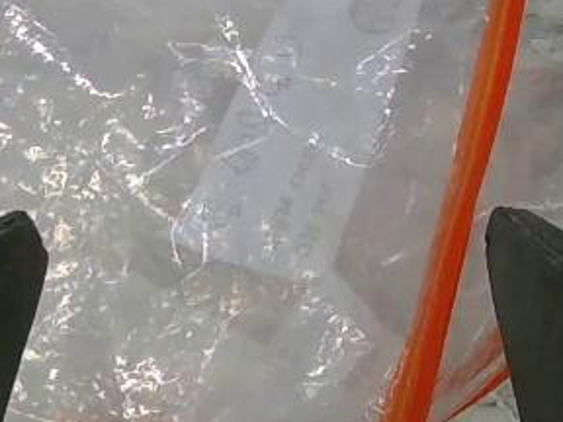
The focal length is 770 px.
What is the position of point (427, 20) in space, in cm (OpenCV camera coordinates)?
(5.8, -7.6, 29.8)

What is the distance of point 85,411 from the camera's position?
29.7 centimetres

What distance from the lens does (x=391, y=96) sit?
28.4cm

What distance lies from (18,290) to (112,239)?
0.576 ft

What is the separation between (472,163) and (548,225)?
0.402ft

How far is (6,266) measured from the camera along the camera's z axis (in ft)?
0.430

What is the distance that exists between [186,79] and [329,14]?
0.071 m

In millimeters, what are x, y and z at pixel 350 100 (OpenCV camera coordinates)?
(26, -41, 284)

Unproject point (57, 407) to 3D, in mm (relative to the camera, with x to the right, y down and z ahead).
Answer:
(-83, 73, 296)

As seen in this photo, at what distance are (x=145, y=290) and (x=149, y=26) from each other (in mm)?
116

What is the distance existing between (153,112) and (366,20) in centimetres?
9.9

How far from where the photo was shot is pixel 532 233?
0.128 meters

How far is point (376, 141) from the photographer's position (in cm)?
27.9

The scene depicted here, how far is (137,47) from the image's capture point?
13.10 inches

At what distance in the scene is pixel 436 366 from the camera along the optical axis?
0.748ft

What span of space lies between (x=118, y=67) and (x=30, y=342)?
0.390 ft

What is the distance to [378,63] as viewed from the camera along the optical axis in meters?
0.288

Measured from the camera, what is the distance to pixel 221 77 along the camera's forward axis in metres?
0.331
